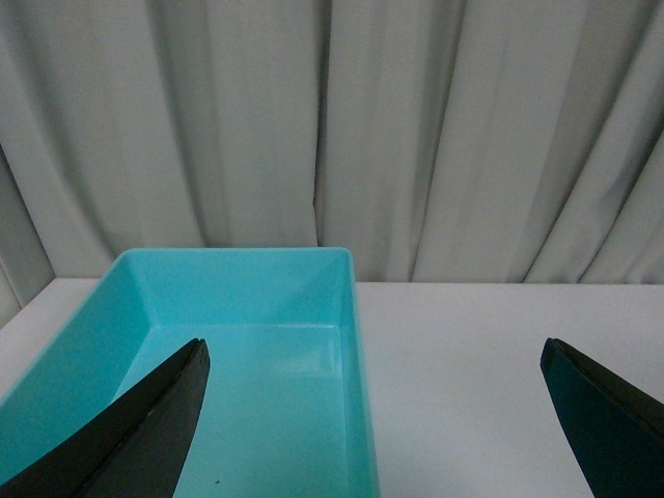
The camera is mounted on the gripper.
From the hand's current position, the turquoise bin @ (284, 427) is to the left.
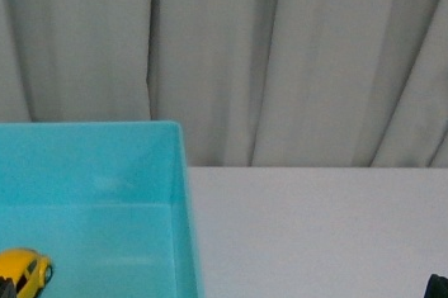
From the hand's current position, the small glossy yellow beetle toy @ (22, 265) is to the left.
